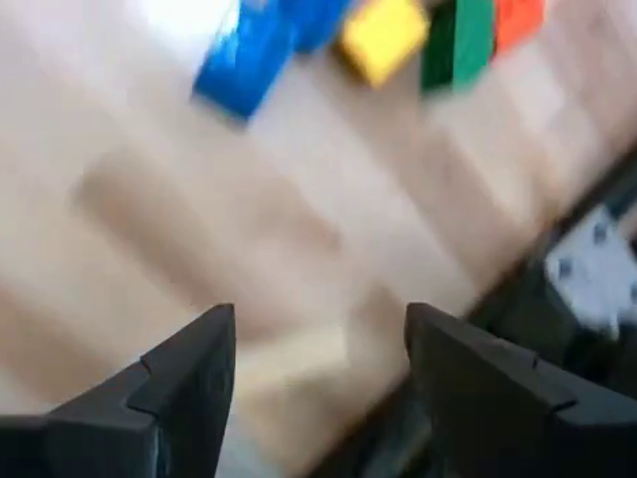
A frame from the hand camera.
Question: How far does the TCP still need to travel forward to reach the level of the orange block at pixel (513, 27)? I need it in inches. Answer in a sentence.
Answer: Projected onto the approach axis, the distance from the fingertips to the orange block at pixel (513, 27) comes to 6.3 inches.

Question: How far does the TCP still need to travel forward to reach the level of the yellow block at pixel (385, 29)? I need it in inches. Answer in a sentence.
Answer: Projected onto the approach axis, the distance from the fingertips to the yellow block at pixel (385, 29) comes to 5.4 inches.

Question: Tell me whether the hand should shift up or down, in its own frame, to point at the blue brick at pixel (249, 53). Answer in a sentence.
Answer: For pointing at the blue brick at pixel (249, 53), the required vertical shift in the gripper's frame is up.

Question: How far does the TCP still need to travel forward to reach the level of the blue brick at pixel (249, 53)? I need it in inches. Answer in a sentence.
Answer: Projected onto the approach axis, the distance from the fingertips to the blue brick at pixel (249, 53) comes to 4.8 inches.

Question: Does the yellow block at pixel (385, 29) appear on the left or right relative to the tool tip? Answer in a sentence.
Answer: Horizontally, the yellow block at pixel (385, 29) is offset from the gripper to the right.

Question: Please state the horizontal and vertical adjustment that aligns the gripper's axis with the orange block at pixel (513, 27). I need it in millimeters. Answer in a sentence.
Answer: To center the orange block at pixel (513, 27) on the tool axis, the gripper moves 108 millimeters to the right and 83 millimeters up.

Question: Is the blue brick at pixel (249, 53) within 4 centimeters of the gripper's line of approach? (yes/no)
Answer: no

